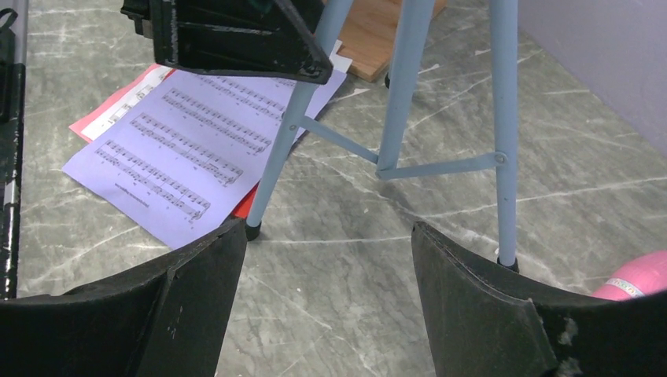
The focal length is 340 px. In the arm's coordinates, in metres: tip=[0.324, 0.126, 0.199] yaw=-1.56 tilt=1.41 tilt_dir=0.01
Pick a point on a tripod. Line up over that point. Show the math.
Tripod: pixel (401, 86)
Where the gripper would land: (334, 314)
Error right in the image ~ 0.049 m
Error up in the image ~ 0.126 m
Image right, in the arm's axes = (cos(yaw), sin(yaw)) = (cos(-1.56), sin(-1.56)) = (0.011, -1.000)
Image up, in the arm's axes = (-sin(yaw), cos(yaw)) = (1.000, 0.011)
Move = error right * image right + error up * image up = 0.049 * (0.011, -1.000) + 0.126 * (1.000, 0.011) = (0.127, -0.048) m
Target = tip + move = (0.324, 0.126) + (0.127, -0.048) = (0.451, 0.078) m
Length of the move = sqrt(0.127**2 + (-0.048)**2) = 0.136 m
Already lined up (within 0.02 m)? 0.136 >= 0.02, so no
